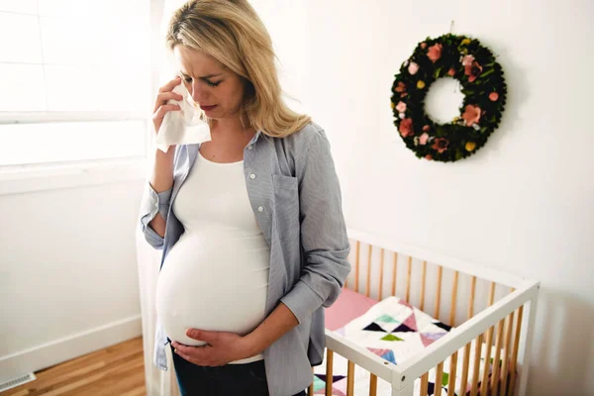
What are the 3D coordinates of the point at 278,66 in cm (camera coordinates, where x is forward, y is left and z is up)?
(101, 4, 28)

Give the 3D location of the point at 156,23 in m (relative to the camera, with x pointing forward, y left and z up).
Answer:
(2.10, 0.63, 0.78)

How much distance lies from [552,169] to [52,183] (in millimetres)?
2033

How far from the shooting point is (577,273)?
61.5 inches

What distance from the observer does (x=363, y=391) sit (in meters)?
1.48

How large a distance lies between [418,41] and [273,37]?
79cm

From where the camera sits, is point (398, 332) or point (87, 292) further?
point (87, 292)

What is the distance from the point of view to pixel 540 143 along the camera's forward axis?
1.60 metres

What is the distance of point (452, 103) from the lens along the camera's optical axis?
71.1 inches

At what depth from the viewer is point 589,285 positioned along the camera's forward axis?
1.54 metres

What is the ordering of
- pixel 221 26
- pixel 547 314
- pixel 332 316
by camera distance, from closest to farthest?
pixel 221 26 < pixel 547 314 < pixel 332 316

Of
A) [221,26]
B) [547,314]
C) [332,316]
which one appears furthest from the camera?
[332,316]

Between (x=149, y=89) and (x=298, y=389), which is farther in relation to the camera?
(x=149, y=89)

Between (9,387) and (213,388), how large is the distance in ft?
5.10

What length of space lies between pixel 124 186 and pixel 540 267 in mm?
1887

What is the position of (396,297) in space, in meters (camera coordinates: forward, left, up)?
(2.09, -0.44, -0.44)

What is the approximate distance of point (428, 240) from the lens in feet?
6.56

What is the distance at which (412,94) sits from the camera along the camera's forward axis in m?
1.89

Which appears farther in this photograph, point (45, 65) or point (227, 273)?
point (45, 65)

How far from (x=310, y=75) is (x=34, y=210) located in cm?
144

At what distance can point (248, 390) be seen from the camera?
1.01 metres

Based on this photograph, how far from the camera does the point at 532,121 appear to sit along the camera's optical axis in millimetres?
1608

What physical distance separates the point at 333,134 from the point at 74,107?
1242mm
